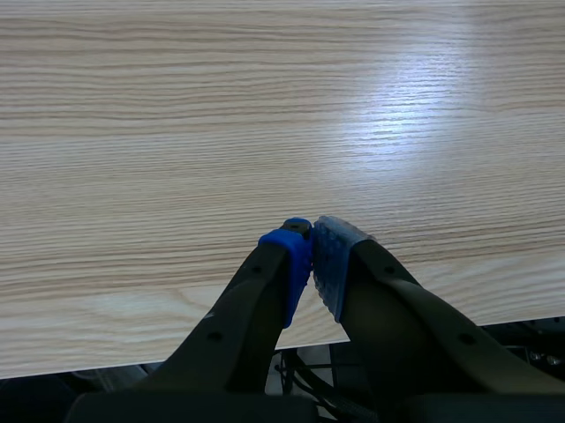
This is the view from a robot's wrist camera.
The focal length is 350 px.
How far apart are the spot at pixel <215, 104> and the tabletop at <177, 132> in real space, point to point?
Answer: About 2.7cm apart.
Tell me how far into the scene the tabletop at <177, 132> sits, measured from the camera.
Answer: Roughly 19.3cm.
Report the depth value at the spot at pixel <59, 283>.
Answer: Depth: 17.2cm.
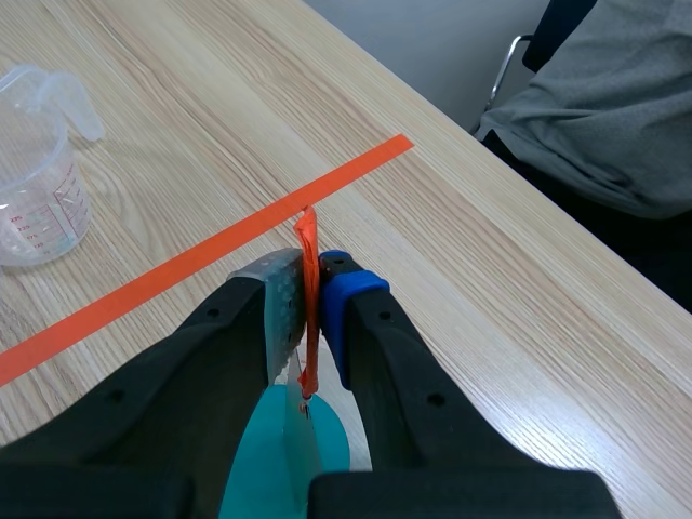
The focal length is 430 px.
How far apart are the thin orange-red strip at <308, 293> and the spot at pixel <591, 289> in real space, point to point?
Answer: About 32.0cm apart.
Tell me how far into the scene the thin orange-red strip at <308, 293> sits, measured from the camera.
Answer: Roughly 12.2cm.
Report the depth value at the spot at pixel <591, 289>.
Answer: Depth: 35.7cm.
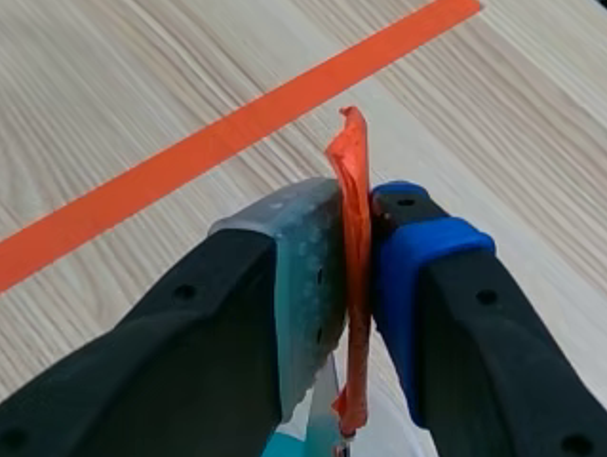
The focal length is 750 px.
How far apart are the spot at pixel <231, 389> and the spot at pixel <566, 389> in real space, point to point?
Answer: About 4.2cm apart.
Tell me how far into the scene the spot at pixel <231, 389> sits, measured from the camera.
Answer: Roughly 9.4cm.
Report the depth value at the spot at pixel <474, 153>.
Answer: Depth: 35.5cm.
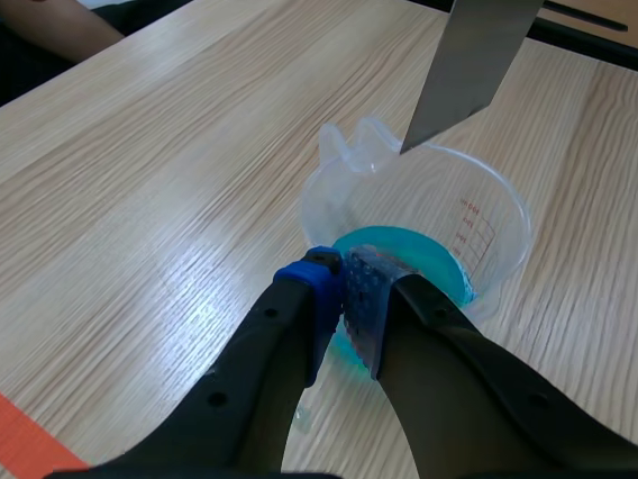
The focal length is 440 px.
How far apart are the spot at pixel <471, 401> and the spot at pixel <529, 208> in real space, point to point?
Answer: About 27.4cm apart.
Tell me how far into the scene the spot at pixel <251, 270> sits, measured from the camera.
Answer: Roughly 26.3cm.
Report the depth value at the spot at pixel <522, 75>.
Answer: Depth: 42.0cm.
